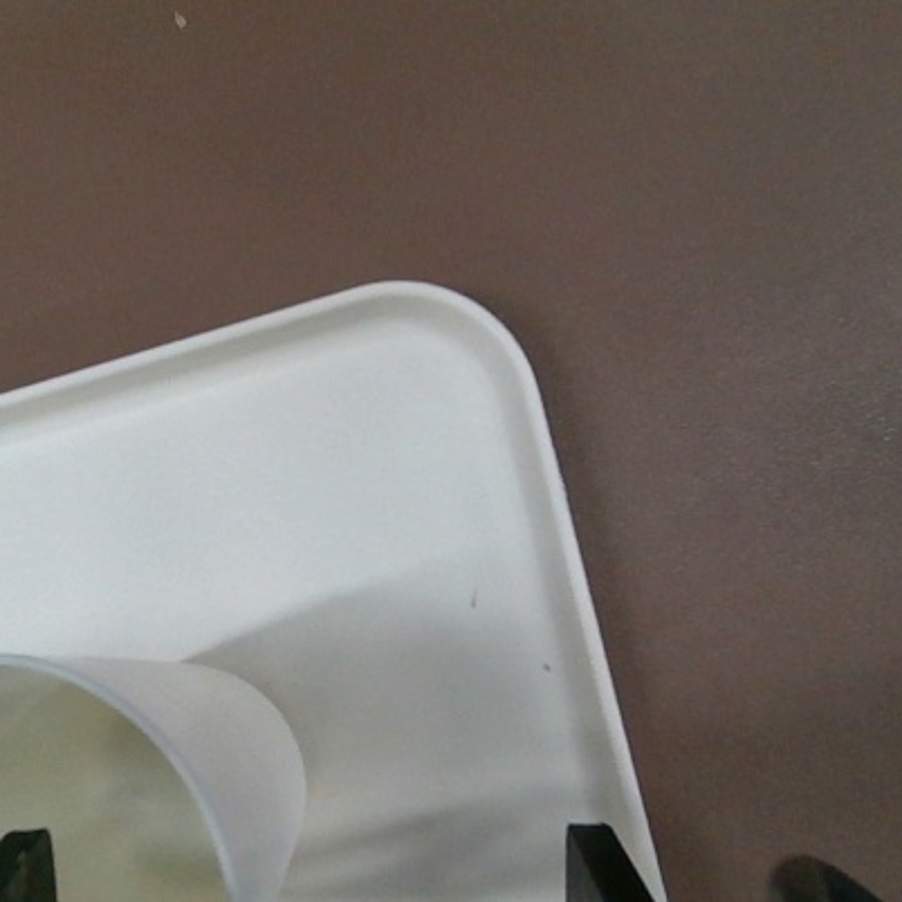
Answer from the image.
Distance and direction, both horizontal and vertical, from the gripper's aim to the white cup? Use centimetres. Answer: Pointing the fingers straight at the white cup calls for a shift of 5.9 centimetres left and 0.5 centimetres up.
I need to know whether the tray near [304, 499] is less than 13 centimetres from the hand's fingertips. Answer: yes
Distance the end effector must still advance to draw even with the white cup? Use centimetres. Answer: The remaining forward travel before the fingers are even with the white cup is 3.9 centimetres.
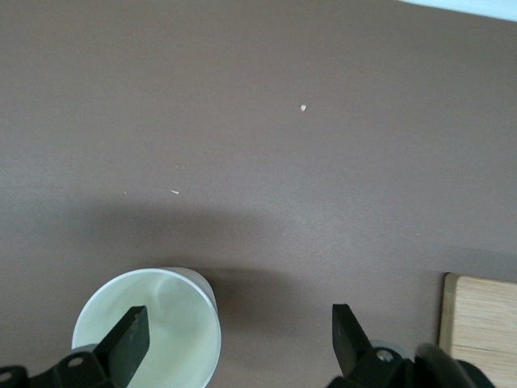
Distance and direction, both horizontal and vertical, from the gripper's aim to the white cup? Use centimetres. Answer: Pointing the fingers straight at the white cup calls for a shift of 4.1 centimetres left and 5.2 centimetres down.
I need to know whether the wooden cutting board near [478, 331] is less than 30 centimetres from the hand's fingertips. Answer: yes
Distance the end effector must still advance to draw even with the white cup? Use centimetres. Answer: The remaining forward travel before the fingers are even with the white cup is 3.6 centimetres.
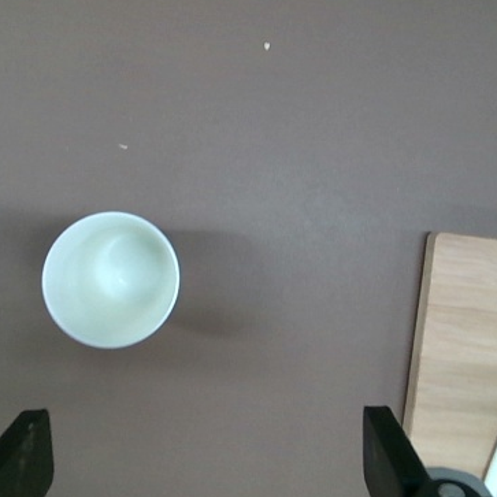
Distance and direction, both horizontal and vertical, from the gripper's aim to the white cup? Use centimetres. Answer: Pointing the fingers straight at the white cup calls for a shift of 7.6 centimetres left and 0.3 centimetres up.
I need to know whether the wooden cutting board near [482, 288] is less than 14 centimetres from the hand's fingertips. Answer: no
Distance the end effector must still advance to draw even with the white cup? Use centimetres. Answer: The remaining forward travel before the fingers are even with the white cup is 20.2 centimetres.
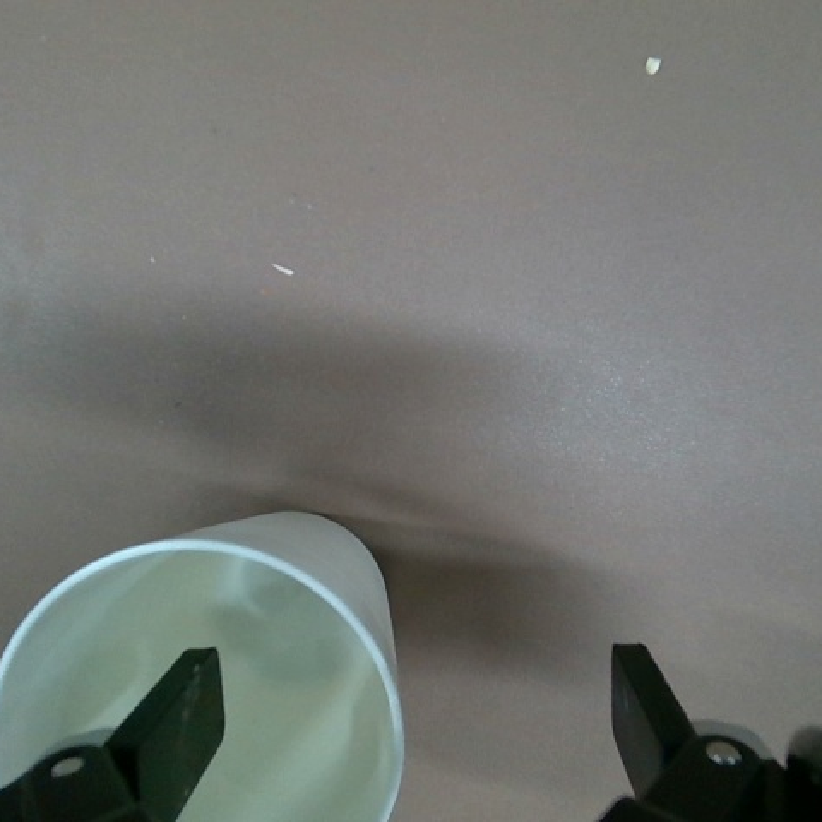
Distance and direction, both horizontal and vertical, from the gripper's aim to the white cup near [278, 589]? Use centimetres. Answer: Pointing the fingers straight at the white cup calls for a shift of 4.4 centimetres left and 0.2 centimetres up.
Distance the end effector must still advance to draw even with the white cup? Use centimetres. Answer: The remaining forward travel before the fingers are even with the white cup is 3.7 centimetres.
